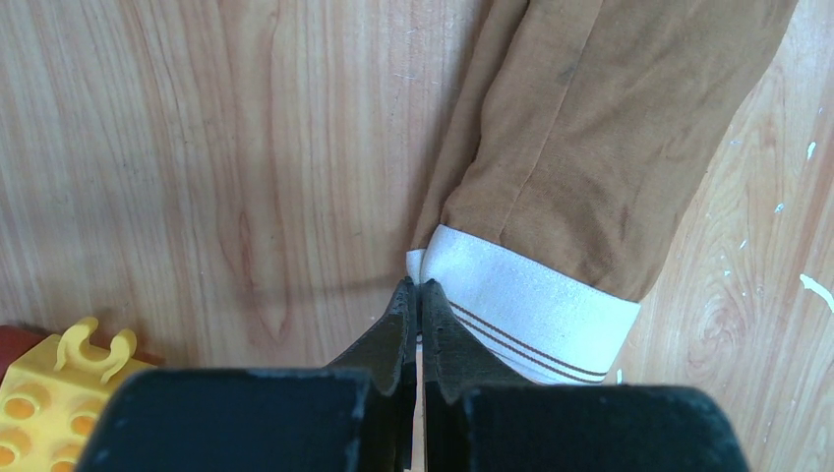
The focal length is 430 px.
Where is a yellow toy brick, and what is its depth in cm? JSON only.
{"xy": [62, 381], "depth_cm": 11.7}
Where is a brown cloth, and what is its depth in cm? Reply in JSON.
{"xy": [609, 83], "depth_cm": 12.2}
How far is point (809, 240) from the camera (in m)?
0.190
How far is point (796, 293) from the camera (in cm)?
19.7
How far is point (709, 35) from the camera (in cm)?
12.0
